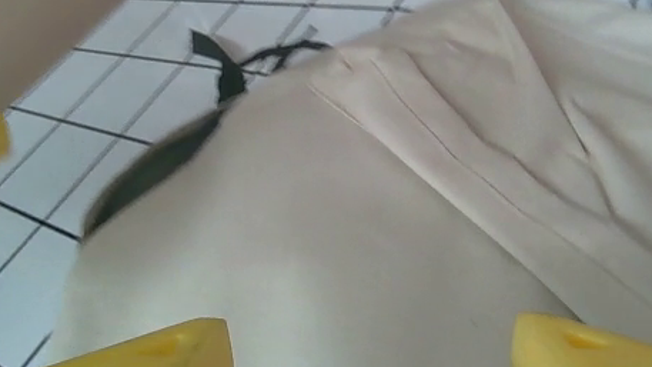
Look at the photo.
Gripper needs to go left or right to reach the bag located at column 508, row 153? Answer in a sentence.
To bring the tool in line with the bag located at column 508, row 153, nudge it right.
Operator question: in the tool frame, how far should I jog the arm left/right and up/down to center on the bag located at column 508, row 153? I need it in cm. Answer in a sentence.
To center the bag located at column 508, row 153 on the tool axis, the gripper moves 6.5 cm to the right and 4.7 cm down.
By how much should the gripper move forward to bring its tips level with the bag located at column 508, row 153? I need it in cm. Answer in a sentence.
In the gripper's forward direction, the gap from the tips to the bag located at column 508, row 153 measures 15.6 cm.
